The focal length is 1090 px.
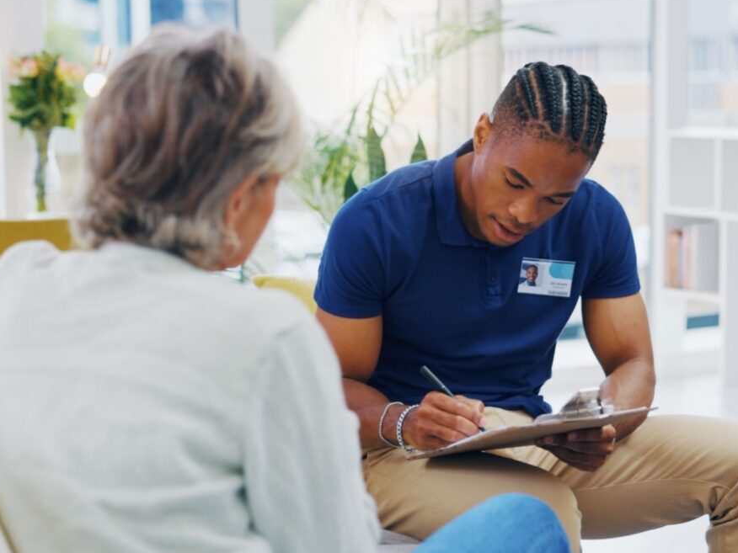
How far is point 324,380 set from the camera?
0.99 meters

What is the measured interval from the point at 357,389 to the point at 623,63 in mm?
3477

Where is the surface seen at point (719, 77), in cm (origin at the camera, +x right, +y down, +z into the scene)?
(163, -93, 509)

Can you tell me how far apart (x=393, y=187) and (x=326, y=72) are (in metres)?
2.54

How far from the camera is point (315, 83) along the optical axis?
4.50 meters

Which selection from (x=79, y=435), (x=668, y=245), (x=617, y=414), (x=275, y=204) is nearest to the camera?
(x=79, y=435)

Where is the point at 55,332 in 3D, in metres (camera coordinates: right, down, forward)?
(-0.29, 0.05, 1.00)

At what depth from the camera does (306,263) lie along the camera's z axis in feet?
15.2

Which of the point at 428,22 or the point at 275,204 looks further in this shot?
the point at 428,22

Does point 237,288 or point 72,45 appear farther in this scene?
point 72,45

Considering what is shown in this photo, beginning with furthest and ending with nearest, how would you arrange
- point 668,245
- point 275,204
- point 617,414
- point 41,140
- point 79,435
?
point 668,245 → point 41,140 → point 617,414 → point 275,204 → point 79,435

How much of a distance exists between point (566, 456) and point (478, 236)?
424 mm

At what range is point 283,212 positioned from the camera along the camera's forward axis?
183 inches

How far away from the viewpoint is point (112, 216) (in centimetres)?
106

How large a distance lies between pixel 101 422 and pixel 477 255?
45.1 inches

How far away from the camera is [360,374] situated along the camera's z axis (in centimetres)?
197

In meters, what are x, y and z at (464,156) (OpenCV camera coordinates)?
(0.18, -0.23, 2.06)

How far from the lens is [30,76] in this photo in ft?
12.9

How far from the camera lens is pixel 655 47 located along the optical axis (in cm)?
503

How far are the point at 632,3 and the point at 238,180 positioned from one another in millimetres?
4314

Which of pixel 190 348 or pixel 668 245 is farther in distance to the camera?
pixel 668 245

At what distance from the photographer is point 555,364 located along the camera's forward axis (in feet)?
16.1

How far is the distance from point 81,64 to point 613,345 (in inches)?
111
